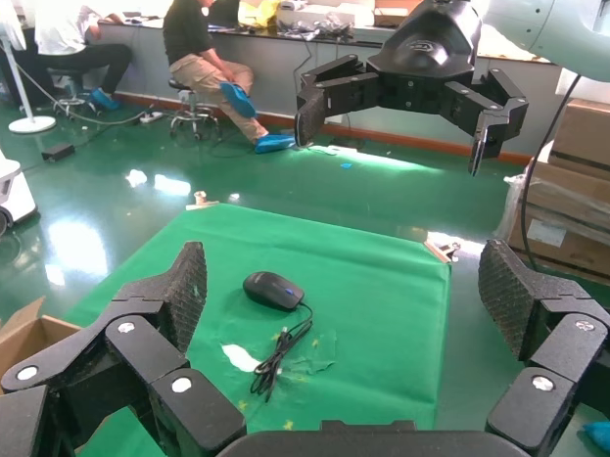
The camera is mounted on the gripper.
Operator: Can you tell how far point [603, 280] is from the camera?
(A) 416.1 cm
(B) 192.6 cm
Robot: B
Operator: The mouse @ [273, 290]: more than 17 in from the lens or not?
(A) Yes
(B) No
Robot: A
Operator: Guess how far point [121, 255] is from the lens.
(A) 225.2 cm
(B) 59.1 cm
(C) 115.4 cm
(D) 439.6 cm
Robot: A
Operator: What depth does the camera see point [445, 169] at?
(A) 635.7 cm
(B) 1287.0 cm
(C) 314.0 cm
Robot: C
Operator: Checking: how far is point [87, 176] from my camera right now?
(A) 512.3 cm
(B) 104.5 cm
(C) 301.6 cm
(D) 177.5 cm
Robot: C
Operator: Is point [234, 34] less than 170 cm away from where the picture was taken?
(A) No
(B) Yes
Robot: A
